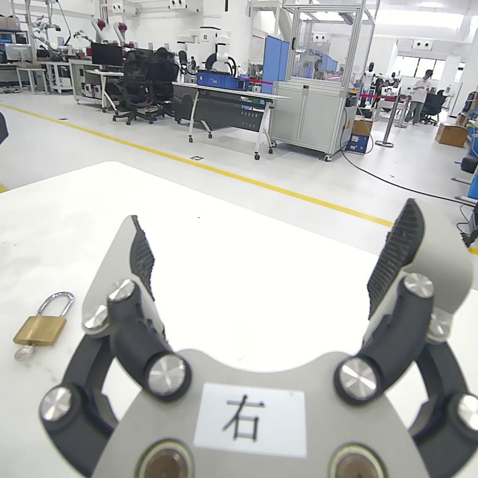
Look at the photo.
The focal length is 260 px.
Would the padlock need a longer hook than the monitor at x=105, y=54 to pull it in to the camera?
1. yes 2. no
2.
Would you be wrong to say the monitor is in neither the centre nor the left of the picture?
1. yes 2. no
1.
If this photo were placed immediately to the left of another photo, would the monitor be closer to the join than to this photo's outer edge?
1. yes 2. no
2.
